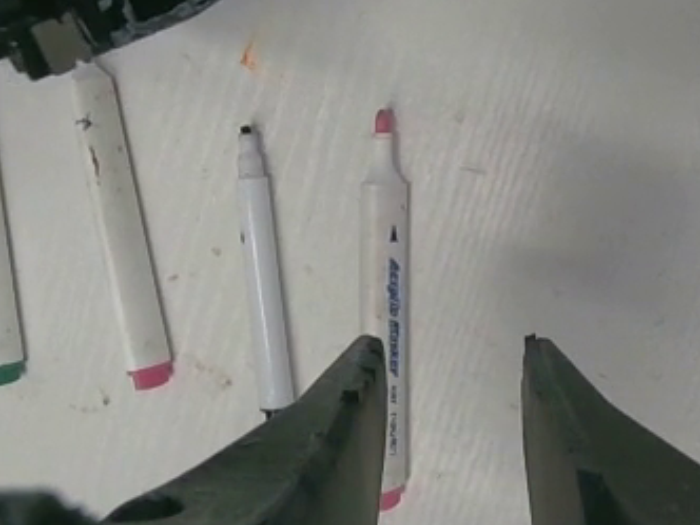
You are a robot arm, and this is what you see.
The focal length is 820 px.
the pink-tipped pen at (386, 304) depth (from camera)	9.0 in
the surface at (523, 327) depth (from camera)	8.7 in
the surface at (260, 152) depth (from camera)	9.4 in
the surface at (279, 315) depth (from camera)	9.4 in
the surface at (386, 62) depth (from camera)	8.8 in
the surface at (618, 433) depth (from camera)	3.7 in
